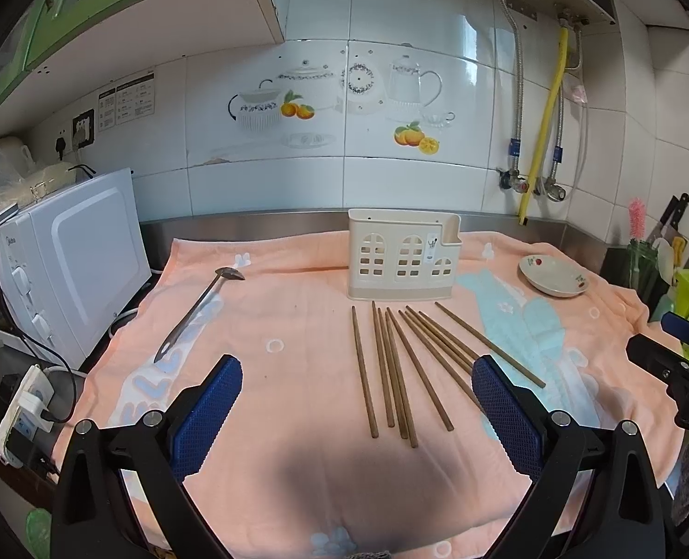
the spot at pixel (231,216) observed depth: 54.5 cm
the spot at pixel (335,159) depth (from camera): 53.4 cm
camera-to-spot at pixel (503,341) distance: 38.9 cm
